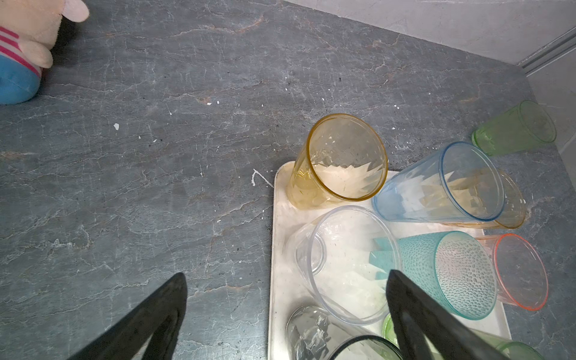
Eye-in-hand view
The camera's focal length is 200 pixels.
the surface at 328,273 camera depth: 0.27 meters
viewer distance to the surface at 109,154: 0.27 meters
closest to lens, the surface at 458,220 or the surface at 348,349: the surface at 348,349
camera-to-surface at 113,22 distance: 0.33 meters
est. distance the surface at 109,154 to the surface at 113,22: 0.22 meters
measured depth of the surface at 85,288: 0.23 meters
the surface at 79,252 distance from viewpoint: 0.24 meters
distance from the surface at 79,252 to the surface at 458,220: 0.43 meters
